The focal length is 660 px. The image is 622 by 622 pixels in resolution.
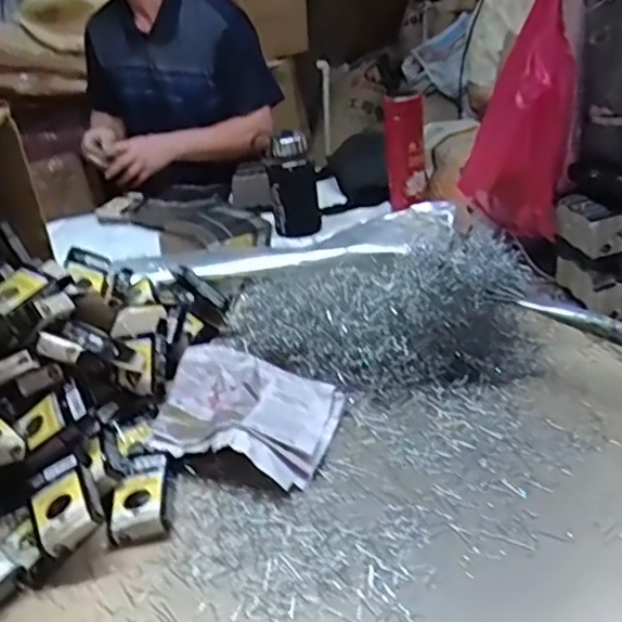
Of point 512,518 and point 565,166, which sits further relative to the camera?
point 565,166

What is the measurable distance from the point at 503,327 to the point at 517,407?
0.11 m

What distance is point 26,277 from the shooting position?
73.8 centimetres

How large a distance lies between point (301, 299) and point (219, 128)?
710mm

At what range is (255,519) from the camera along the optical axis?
0.61m

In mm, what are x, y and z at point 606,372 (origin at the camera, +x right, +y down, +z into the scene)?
(331, 69, 735)

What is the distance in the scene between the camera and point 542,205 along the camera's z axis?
0.82 metres

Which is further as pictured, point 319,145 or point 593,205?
point 319,145

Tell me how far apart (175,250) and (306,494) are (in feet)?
1.88

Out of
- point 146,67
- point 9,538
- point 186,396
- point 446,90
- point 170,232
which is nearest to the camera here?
point 9,538

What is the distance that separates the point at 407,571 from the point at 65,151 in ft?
6.80

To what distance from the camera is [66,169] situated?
7.506ft

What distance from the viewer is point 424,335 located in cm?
72.7

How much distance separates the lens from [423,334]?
0.73m

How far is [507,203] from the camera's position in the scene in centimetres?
86.5

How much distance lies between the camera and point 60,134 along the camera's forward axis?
7.205 feet

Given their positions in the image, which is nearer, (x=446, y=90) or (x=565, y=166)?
(x=565, y=166)

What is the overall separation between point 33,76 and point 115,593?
2.02 metres

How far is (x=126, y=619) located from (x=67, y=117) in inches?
76.85

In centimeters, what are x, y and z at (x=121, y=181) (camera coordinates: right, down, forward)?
(-40.0, -27.4, 138.5)

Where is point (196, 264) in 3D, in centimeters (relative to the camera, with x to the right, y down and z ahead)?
(-18.0, -7.3, 103.3)

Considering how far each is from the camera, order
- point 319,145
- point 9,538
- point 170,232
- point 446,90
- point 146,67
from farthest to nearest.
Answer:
point 319,145, point 446,90, point 146,67, point 170,232, point 9,538

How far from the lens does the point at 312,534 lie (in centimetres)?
58.4
